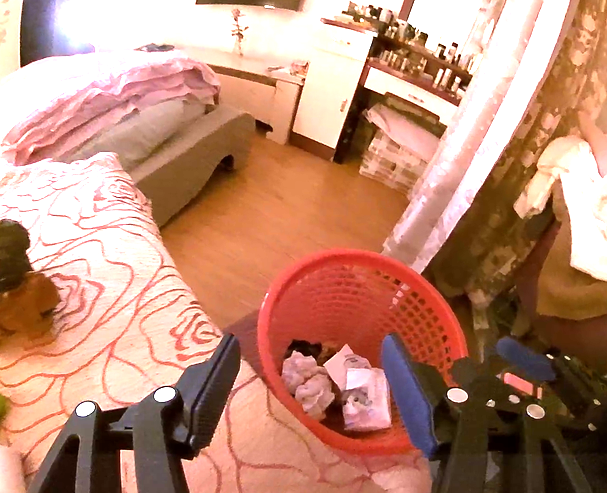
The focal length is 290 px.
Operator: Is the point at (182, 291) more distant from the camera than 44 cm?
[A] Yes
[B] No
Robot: B
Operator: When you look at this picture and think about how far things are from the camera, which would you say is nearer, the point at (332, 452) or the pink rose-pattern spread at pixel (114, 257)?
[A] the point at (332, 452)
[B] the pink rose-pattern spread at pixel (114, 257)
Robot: A
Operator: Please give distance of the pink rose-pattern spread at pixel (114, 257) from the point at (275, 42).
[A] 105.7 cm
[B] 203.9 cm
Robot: B
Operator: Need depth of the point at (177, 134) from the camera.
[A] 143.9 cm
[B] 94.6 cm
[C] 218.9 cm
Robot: B
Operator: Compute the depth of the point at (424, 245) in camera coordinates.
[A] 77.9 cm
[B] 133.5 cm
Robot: A
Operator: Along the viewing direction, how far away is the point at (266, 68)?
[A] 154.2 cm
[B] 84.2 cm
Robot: A
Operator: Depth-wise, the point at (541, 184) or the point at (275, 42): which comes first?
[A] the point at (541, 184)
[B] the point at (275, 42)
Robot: A
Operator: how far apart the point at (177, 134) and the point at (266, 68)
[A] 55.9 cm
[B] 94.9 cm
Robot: B
